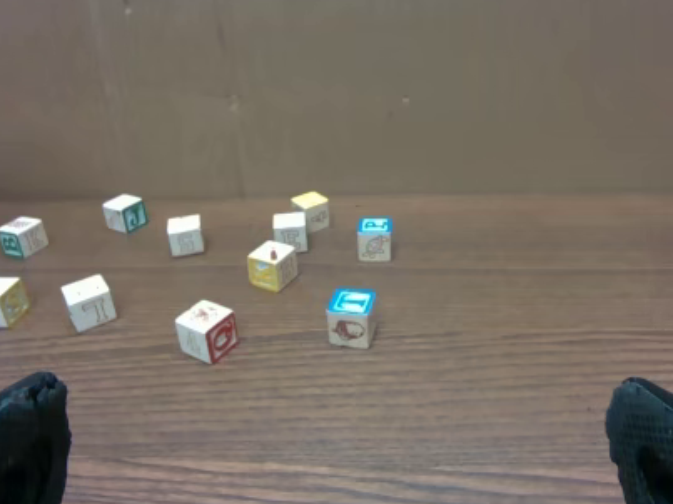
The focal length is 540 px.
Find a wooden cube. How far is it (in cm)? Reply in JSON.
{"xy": [206, 326], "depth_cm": 37.7}
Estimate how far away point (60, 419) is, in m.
0.091
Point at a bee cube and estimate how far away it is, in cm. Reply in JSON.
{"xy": [349, 311], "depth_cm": 38.4}
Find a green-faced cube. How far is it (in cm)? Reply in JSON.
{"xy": [124, 209], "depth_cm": 56.7}
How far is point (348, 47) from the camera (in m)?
0.574
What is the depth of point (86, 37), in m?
0.593
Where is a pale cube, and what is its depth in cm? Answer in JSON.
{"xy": [86, 294], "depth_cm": 42.4}
